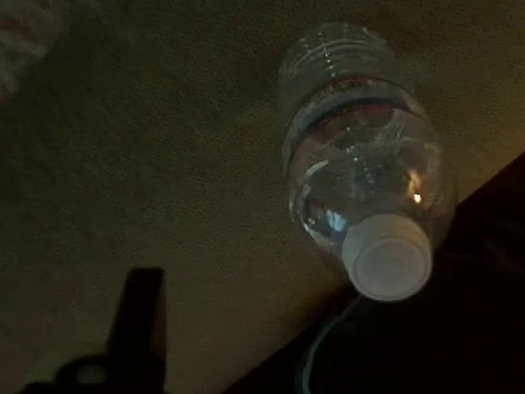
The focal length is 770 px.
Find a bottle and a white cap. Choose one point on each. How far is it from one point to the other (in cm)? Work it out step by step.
Bottle: pixel (365, 164), depth ≈ 28.6 cm
White cap: pixel (383, 251), depth ≈ 26.2 cm
Gap in the image plane ≈ 3.0 cm
Depth gap = 28.6 − 26.2 = 2.4 cm
Total distance = √(gap in the image plane² + depth gap²) = √(3.0² + 2.4²) = 3.8 cm
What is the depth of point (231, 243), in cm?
49.1
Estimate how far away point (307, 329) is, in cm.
57.9
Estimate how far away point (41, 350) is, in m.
0.530
